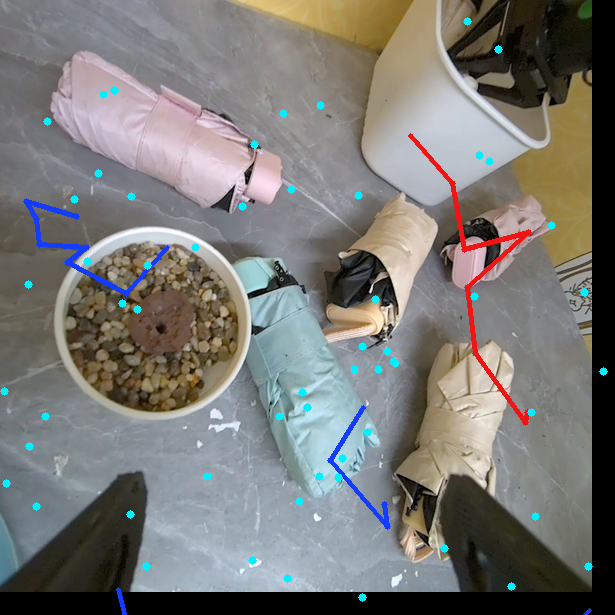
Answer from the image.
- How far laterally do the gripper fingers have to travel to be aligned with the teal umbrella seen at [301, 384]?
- Right: 0.3 inches
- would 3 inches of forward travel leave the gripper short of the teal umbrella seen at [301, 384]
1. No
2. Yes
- 2
